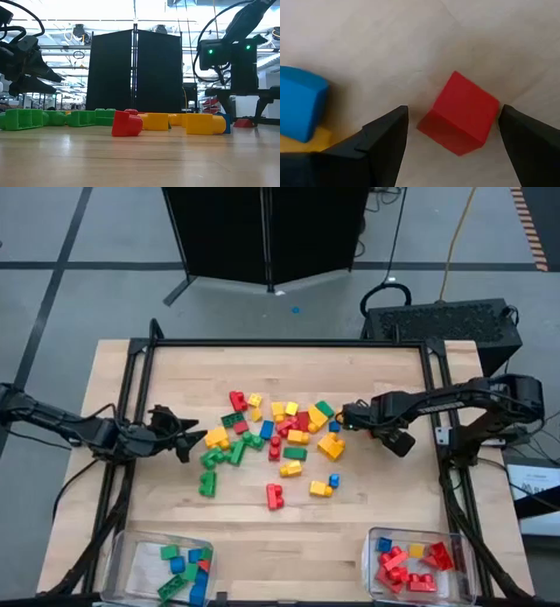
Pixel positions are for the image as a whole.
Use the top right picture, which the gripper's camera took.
Looking at the small red block at (459, 114), how wide is it?
a) 45 mm
b) 30 mm
=> b
